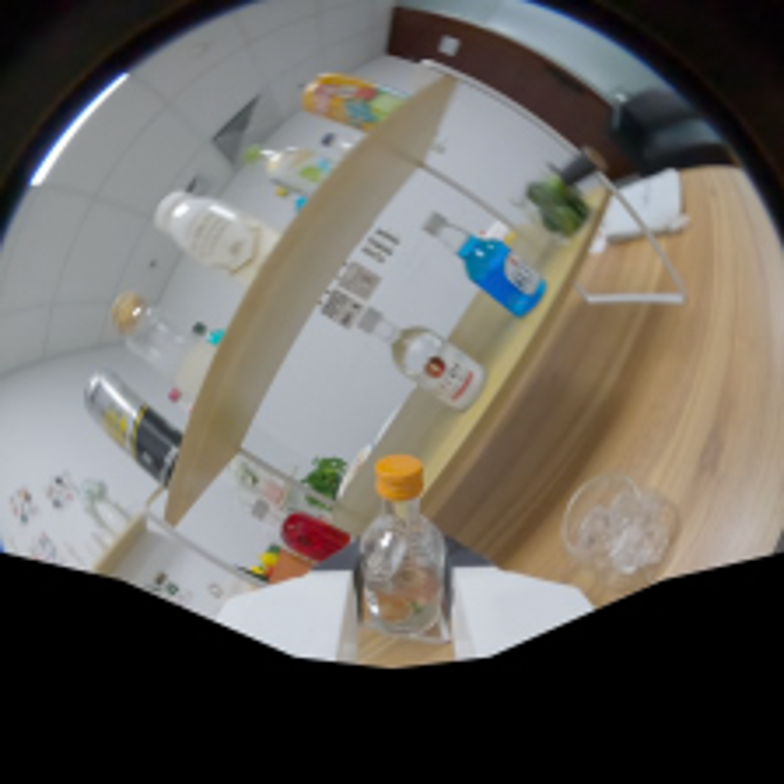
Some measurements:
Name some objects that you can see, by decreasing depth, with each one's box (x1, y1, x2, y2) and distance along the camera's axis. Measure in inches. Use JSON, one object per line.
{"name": "green potted plant", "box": [301, 458, 346, 514], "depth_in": 55.9}
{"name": "white bottle", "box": [357, 308, 486, 410], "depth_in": 8.0}
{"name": "glass bottle with cork", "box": [112, 290, 220, 410], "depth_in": 7.6}
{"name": "blue liquor bottle", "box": [424, 214, 546, 318], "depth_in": 7.5}
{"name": "white bottle", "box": [154, 192, 280, 284], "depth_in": 6.7}

